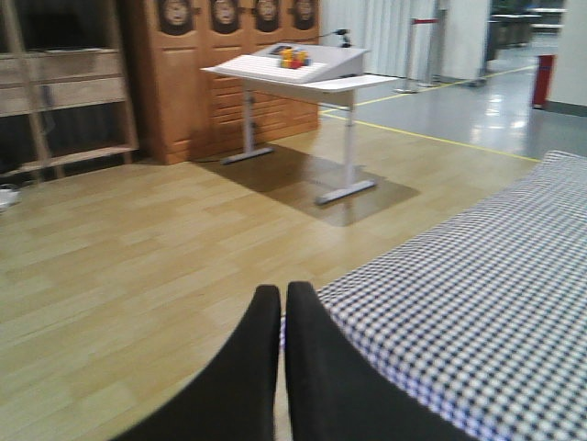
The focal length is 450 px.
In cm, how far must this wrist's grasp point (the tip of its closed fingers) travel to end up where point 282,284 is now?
159.2

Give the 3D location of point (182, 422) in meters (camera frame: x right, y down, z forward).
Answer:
(-0.014, 0.030, 0.063)

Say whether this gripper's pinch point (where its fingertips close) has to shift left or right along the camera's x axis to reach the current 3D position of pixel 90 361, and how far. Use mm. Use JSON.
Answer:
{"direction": "left", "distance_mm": 634}

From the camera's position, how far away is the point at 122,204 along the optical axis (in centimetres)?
271.7

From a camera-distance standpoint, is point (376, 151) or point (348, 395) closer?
point (348, 395)

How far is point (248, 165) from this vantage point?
3361 millimetres

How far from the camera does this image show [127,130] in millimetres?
3364

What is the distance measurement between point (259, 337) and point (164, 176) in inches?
125.45

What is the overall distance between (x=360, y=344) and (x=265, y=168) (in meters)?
2.530

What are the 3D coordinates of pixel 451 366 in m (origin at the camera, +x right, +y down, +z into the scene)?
(0.272, 0.264, 0.737)

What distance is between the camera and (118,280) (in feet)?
6.415

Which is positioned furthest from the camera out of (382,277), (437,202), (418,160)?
(418,160)

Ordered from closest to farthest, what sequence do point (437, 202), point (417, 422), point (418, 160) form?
point (417, 422) < point (437, 202) < point (418, 160)

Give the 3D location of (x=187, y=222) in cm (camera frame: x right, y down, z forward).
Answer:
(-51.9, 11.4, 247.5)

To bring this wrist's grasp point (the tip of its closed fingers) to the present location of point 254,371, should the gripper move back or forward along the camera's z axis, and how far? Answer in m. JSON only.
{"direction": "back", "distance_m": 0.043}

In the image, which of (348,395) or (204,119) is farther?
(204,119)

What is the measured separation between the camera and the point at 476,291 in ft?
2.906

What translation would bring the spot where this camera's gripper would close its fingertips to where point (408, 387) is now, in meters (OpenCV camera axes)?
(0.206, 0.273, 0.629)

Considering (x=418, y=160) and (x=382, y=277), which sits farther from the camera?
(x=418, y=160)

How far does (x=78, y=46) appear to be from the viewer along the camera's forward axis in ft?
10.057

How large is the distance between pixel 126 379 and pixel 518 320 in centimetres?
115.2

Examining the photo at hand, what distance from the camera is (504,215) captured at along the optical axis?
4.050 feet

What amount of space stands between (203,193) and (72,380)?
156.4 centimetres

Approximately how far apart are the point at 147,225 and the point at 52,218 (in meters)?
0.564

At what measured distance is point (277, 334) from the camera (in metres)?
0.092

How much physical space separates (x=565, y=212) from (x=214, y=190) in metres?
2.075

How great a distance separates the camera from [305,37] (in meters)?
3.952
